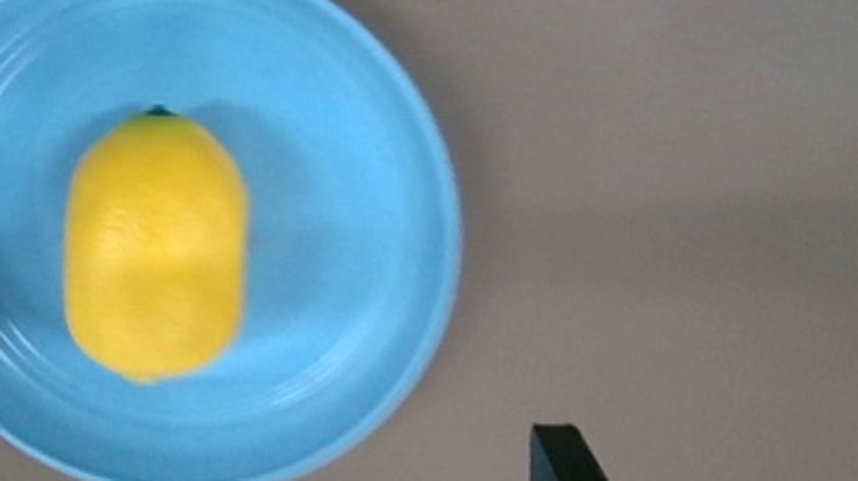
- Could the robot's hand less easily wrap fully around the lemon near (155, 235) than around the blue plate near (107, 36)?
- No.
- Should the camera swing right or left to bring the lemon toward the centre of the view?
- Left.
